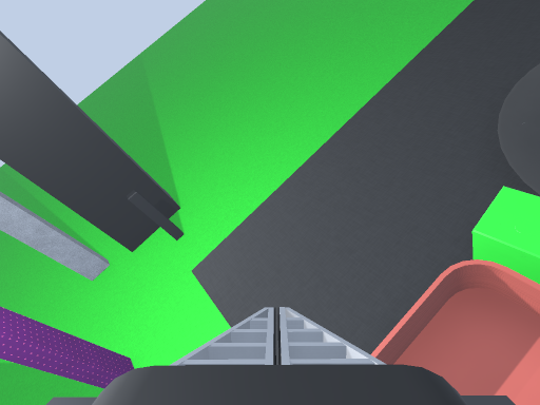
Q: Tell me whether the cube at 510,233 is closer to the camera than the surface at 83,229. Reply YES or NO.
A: YES
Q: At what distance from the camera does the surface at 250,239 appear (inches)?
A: 17.0in
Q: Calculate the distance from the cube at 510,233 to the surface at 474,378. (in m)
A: 0.109m
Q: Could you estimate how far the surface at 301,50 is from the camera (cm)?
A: 253.0cm
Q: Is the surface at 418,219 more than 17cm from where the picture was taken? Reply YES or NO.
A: YES
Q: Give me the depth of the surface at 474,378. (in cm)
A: 25.5cm
